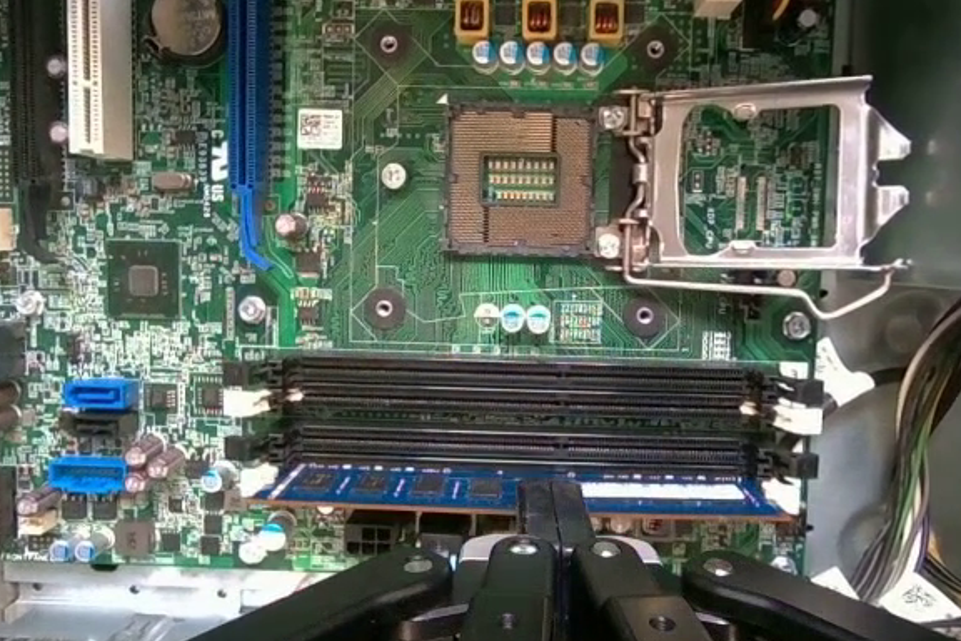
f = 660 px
Express the location of the open processor socket relative to the camera as a 3D vector in cm, with the axes being x right, y down, z forward.
Answer:
(0.5, -3.3, 18.7)
If the camera's axes are x right, y down, z forward, what are the coordinates of the ram relative to the camera, in cm?
Answer:
(-0.9, 5.1, 17.9)
